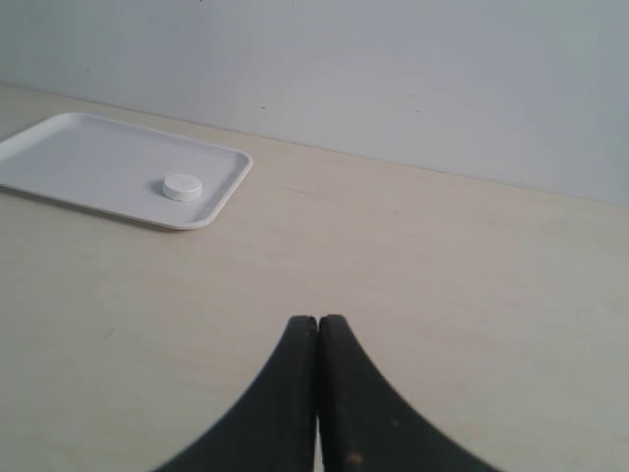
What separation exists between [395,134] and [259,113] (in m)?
0.192

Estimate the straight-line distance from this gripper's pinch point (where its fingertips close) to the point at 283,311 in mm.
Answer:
279

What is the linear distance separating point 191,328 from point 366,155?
0.410m

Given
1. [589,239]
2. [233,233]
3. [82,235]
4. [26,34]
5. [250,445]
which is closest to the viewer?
[250,445]

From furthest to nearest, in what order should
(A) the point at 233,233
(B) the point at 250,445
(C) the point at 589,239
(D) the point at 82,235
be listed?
(C) the point at 589,239 → (A) the point at 233,233 → (D) the point at 82,235 → (B) the point at 250,445

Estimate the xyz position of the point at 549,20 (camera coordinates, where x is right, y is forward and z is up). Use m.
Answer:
(0.279, 0.577, 0.231)

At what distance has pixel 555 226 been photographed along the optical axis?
60.6cm

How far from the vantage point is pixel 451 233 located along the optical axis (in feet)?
1.799

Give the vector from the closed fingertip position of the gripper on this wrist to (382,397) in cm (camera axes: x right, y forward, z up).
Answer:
(1.0, -4.0, 0.4)

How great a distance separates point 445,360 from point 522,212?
317 mm

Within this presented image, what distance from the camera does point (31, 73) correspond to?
0.693 metres

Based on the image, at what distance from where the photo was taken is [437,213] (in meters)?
0.582

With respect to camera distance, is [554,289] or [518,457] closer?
[518,457]

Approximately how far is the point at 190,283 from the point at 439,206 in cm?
33.3

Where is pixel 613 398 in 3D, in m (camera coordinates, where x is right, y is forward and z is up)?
(0.229, 0.373, -0.139)

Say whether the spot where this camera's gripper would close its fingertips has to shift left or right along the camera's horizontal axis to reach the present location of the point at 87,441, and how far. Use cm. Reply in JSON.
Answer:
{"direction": "left", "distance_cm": 13.0}

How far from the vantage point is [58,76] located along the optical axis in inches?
27.17

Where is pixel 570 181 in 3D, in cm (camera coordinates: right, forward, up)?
(35.6, 67.7, 4.8)

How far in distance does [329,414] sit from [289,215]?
0.437 metres

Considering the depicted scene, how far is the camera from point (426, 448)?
0.065 metres

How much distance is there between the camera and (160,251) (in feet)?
1.400

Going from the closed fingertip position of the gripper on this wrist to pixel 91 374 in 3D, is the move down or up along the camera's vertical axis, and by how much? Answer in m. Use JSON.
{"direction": "down", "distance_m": 0.068}

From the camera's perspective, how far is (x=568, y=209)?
0.655 m

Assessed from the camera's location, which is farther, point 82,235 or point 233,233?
point 233,233

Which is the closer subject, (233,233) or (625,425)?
(625,425)

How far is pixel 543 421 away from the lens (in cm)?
34.3

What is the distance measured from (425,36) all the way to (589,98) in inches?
8.74
